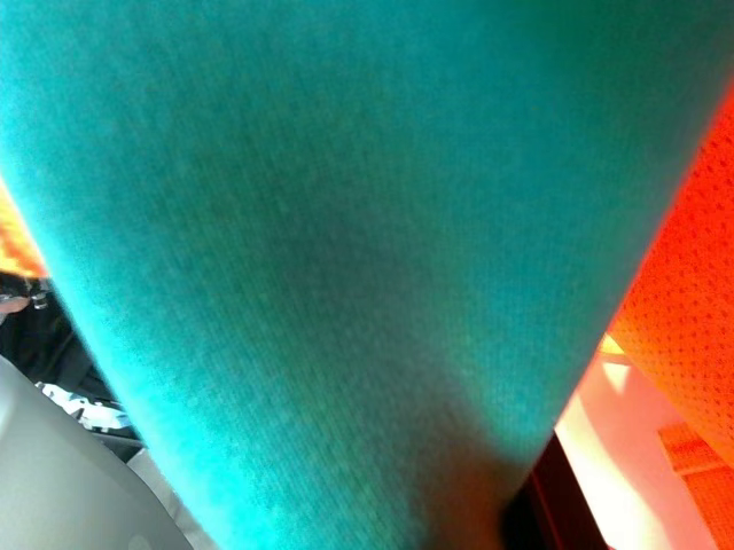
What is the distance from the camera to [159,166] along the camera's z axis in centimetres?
4.5

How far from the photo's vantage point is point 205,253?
1.85 inches

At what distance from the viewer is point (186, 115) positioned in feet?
0.146

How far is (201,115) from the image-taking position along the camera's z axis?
1.76 inches

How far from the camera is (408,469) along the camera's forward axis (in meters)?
0.055

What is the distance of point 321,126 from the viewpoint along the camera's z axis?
0.048m

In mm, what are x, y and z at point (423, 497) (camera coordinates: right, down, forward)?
(8, 28, 56)

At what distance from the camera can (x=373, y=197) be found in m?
0.051

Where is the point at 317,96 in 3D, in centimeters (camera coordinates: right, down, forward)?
(-0.5, -1.9, 4.8)

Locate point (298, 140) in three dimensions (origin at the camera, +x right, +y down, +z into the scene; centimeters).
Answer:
(-0.7, -1.4, 4.8)

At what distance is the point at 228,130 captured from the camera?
0.046 m

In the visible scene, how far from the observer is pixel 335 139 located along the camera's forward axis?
49mm
